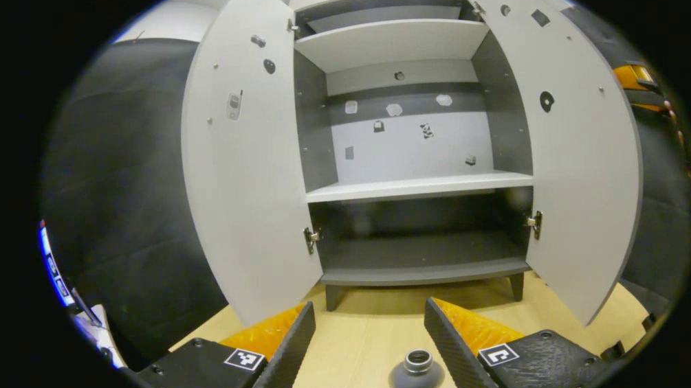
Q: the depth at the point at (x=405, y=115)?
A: 61.1 cm
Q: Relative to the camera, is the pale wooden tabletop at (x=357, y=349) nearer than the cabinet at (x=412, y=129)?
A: Yes
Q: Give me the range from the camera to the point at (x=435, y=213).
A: 60.2 cm
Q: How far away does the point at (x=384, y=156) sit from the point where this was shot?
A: 66.1 cm
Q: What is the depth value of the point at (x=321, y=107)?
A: 61.3 cm
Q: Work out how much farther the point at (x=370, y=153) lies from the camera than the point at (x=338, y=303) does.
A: 15.4 cm
